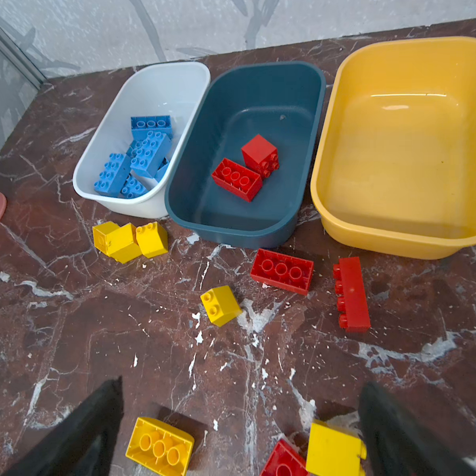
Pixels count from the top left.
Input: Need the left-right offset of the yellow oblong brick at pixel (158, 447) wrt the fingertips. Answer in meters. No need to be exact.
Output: That's 0.08 meters to the left.
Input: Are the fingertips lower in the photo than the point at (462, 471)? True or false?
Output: False.
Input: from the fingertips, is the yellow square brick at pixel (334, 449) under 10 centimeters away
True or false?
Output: False
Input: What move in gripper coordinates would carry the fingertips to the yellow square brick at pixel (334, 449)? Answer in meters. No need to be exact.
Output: It's 0.08 meters to the right, 0.15 meters down and 0.06 meters forward.
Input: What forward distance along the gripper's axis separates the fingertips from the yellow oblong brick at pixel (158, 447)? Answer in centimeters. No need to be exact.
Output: Estimated 8 centimeters.
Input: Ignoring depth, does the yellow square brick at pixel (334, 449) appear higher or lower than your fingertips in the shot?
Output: In the shot, the yellow square brick at pixel (334, 449) appears lower than the fingertips.
